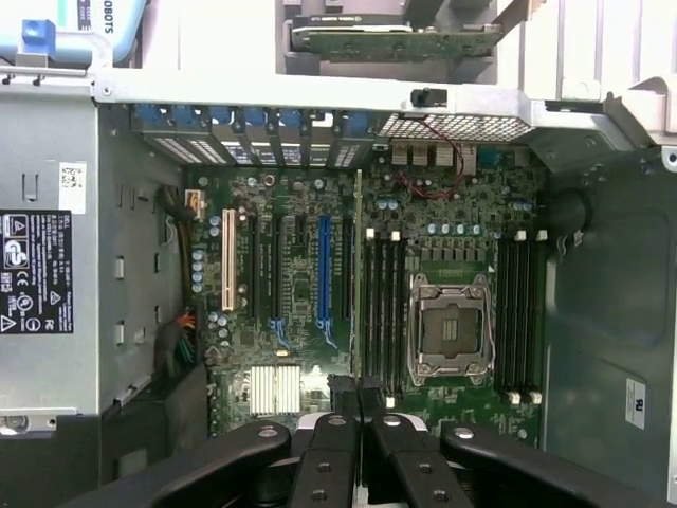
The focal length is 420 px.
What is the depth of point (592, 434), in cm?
31.9
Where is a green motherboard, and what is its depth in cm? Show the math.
Position in the image: (363, 272)
Edge pixels: (192, 286), (542, 295)
Apparent size = sqrt((542 - 192)**2 + (295 - 286)**2) = 350 px
True size ~ 31.5 cm
Depth = focal length * true size / apparent size = 420 * 31.5 / 350 = 37.8 cm
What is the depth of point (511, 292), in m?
0.382
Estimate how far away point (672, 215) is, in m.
0.244
